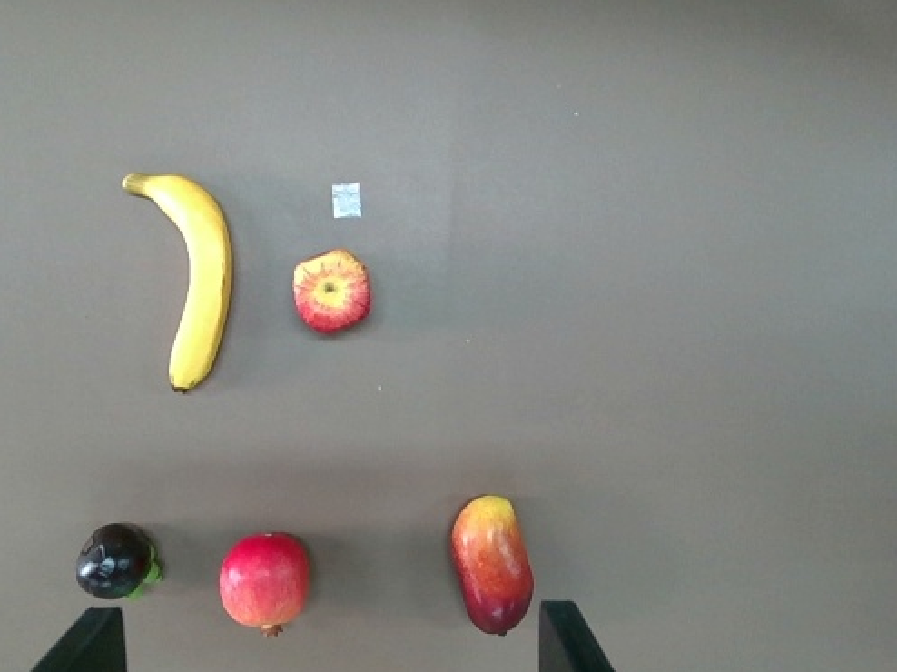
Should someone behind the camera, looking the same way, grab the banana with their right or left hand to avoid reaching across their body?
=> Left
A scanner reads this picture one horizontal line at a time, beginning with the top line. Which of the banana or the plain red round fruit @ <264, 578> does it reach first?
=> The banana
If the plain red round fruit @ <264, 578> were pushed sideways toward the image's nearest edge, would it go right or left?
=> Left
